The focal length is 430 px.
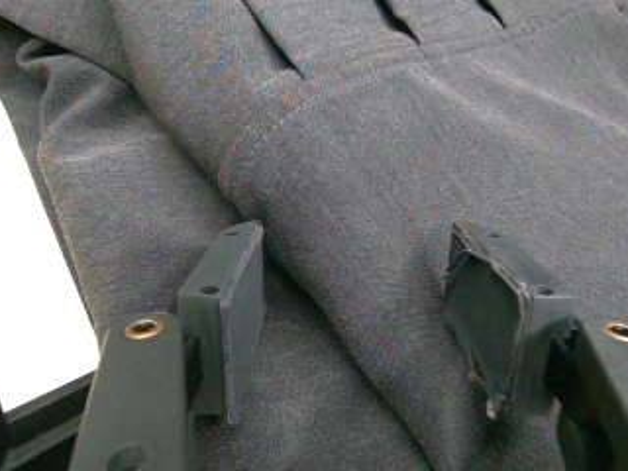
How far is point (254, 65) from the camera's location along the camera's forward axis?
118 mm

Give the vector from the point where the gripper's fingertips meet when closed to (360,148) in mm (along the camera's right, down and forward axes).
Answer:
(1, -32, 5)

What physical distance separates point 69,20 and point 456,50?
0.463 ft

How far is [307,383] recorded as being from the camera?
95 millimetres

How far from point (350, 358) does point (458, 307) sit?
2.8 centimetres

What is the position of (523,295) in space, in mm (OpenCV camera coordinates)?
(35, 10, 70)

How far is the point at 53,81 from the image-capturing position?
134mm

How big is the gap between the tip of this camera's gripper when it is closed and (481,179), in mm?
55

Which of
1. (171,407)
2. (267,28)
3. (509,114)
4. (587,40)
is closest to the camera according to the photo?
(171,407)

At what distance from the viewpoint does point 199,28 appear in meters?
0.121

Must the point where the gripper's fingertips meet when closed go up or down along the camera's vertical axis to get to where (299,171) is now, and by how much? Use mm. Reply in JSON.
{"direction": "up", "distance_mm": 23}

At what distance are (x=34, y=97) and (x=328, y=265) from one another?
116 mm

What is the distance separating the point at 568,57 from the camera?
0.606ft

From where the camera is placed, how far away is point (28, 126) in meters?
0.135

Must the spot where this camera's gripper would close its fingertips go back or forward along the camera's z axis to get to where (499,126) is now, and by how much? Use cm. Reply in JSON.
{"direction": "forward", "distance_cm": 3.9}

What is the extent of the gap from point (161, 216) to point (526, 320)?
0.086 metres

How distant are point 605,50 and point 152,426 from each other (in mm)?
232

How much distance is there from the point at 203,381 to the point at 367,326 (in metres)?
0.039

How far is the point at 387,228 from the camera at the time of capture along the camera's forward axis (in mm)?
110

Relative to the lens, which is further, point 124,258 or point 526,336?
point 124,258

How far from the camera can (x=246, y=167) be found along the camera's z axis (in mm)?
105

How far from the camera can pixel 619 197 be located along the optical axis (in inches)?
5.78

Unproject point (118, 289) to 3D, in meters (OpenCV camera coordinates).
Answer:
(-0.044, 0.012, 0.097)

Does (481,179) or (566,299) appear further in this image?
(481,179)

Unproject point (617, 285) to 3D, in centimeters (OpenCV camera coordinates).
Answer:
(8.9, 1.5, 12.2)

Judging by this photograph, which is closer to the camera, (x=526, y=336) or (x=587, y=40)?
(x=526, y=336)

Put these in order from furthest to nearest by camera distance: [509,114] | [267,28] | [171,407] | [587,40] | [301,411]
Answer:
[587,40], [509,114], [267,28], [301,411], [171,407]
